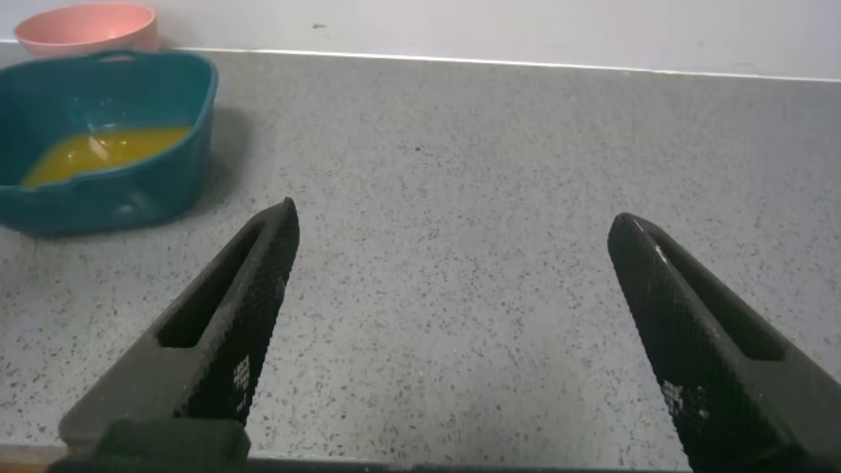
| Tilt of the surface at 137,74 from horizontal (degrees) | 74 |
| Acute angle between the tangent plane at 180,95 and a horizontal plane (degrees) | 72 |
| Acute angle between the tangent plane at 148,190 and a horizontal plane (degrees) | 77 |
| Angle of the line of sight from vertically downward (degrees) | 45 |
